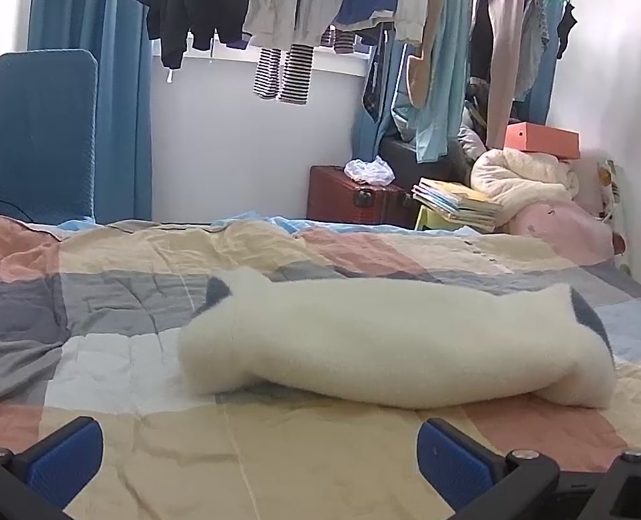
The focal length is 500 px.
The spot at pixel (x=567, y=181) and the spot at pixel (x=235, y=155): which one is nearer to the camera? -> the spot at pixel (x=567, y=181)
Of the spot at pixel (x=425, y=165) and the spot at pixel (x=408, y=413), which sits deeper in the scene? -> the spot at pixel (x=425, y=165)
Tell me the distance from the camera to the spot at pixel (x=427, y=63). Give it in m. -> 1.60 m
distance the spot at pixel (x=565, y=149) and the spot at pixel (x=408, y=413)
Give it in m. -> 1.91 m
